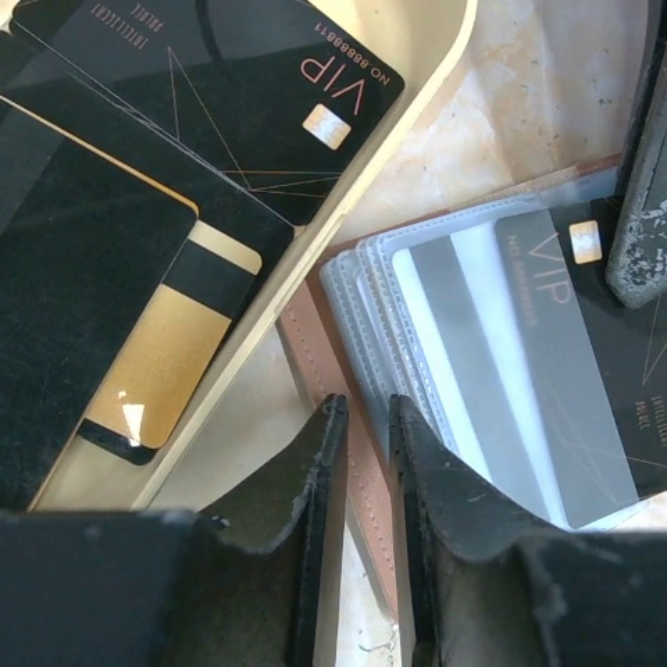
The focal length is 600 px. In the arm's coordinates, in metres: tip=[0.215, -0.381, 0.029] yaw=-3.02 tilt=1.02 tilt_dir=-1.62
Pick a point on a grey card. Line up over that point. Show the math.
Grey card: pixel (463, 355)
Going straight down, the gripper lands at: (362, 411)
Error right in the picture: about 0.025 m
Error up in the picture: about 0.014 m
Picture right, in the arm's axes = (cos(yaw), sin(yaw)) = (cos(-3.02), sin(-3.02)) = (-0.993, -0.121)
Picture up, in the arm's axes = (-sin(yaw), cos(yaw)) = (0.121, -0.993)
Move = error right * picture right + error up * picture up = 0.025 * (-0.993, -0.121) + 0.014 * (0.121, -0.993) = (-0.023, -0.017) m
New position = tip + move = (0.215, -0.381) + (-0.023, -0.017) = (0.192, -0.398) m
Distance to move = sqrt((-0.023)^2 + (-0.017)^2) = 0.029 m
Lined up to begin with (within 0.02 m)? 0.029 >= 0.02, so no
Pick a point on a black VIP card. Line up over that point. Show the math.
Black VIP card: pixel (616, 348)
Going straight down, the gripper lands at: (362, 411)
Error right in the picture: about 0.074 m
Error up in the picture: about 0.017 m
Picture right, in the arm's axes = (cos(yaw), sin(yaw)) = (cos(-3.02), sin(-3.02)) = (-0.993, -0.121)
Picture up, in the arm's axes = (-sin(yaw), cos(yaw)) = (0.121, -0.993)
Move = error right * picture right + error up * picture up = 0.074 * (-0.993, -0.121) + 0.017 * (0.121, -0.993) = (-0.071, -0.026) m
New position = tip + move = (0.215, -0.381) + (-0.071, -0.026) = (0.144, -0.407) m
Distance to move = sqrt((-0.071)^2 + (-0.026)^2) = 0.076 m
Lined up to begin with (within 0.02 m)? 0.076 >= 0.02, so no
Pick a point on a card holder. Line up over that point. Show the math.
Card holder: pixel (307, 342)
Going straight down, the gripper lands at: (362, 411)
Error right in the picture: about -0.012 m
Error up in the picture: about 0.018 m
Picture right, in the arm's axes = (cos(yaw), sin(yaw)) = (cos(-3.02), sin(-3.02)) = (-0.993, -0.121)
Picture up, in the arm's axes = (-sin(yaw), cos(yaw)) = (0.121, -0.993)
Move = error right * picture right + error up * picture up = -0.012 * (-0.993, -0.121) + 0.018 * (0.121, -0.993) = (0.014, -0.016) m
New position = tip + move = (0.215, -0.381) + (0.014, -0.016) = (0.229, -0.397) m
Distance to move = sqrt(0.014^2 + (-0.016)^2) = 0.021 m
Lined up to begin with (within 0.02 m)? 0.021 >= 0.02, so no
